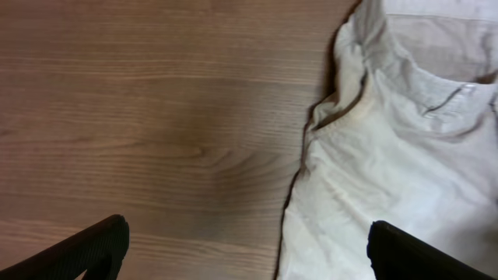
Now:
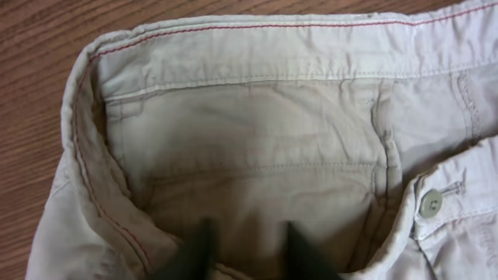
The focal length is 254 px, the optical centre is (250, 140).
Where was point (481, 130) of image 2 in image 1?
out of view
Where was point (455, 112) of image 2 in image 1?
out of view
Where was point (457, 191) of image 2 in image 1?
out of view
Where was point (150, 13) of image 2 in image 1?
out of view
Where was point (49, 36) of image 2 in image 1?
out of view
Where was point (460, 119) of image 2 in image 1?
out of view
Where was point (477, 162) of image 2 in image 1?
out of view
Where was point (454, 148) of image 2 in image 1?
out of view
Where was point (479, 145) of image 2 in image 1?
out of view
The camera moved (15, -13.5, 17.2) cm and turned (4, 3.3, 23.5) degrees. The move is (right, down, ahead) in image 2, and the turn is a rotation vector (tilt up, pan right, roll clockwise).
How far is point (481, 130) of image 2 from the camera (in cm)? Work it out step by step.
Match in image 1: out of view, so can't triangulate
Depth by eye ≈ 16.2 cm
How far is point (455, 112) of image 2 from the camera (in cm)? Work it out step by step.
Match in image 1: out of view, so can't triangulate
Depth by eye ≈ 16.2 cm
